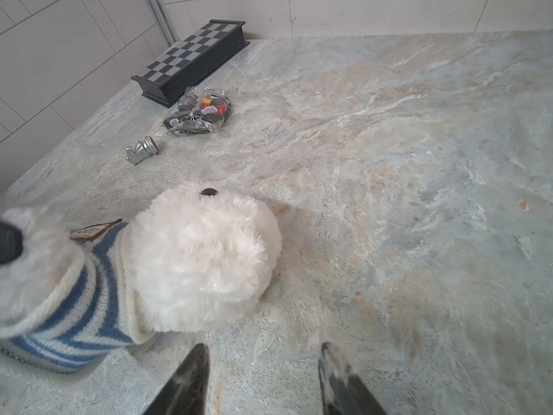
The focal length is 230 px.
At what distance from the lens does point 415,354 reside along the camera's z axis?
18.0 cm

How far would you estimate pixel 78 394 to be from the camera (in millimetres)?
201

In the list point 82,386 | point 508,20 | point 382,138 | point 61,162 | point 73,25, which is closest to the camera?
point 82,386

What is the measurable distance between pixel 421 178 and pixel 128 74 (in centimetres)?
75.9

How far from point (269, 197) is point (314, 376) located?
18.1 centimetres

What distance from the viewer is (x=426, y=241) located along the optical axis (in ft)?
0.746

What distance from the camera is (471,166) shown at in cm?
26.5

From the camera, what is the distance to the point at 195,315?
145 millimetres

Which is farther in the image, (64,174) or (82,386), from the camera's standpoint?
(64,174)

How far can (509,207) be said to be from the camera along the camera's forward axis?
23.3 cm

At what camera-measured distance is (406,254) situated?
8.81 inches

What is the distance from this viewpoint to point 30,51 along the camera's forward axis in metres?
0.482

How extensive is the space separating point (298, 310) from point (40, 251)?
187 millimetres

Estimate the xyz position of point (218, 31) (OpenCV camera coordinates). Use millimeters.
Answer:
(-134, -366, 539)

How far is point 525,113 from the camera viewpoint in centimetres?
29.1

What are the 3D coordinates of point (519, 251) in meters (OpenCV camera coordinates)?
(0.202, 0.035, 0.210)

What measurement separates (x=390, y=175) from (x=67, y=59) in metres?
0.731

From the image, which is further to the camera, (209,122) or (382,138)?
(209,122)

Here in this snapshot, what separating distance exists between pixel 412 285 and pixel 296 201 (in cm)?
13.9

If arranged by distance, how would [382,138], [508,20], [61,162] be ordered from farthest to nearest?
[61,162]
[508,20]
[382,138]

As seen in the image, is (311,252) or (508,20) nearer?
(311,252)

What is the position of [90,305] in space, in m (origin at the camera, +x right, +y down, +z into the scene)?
(-0.113, 0.055, 0.130)

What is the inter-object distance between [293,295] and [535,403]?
16.9 cm
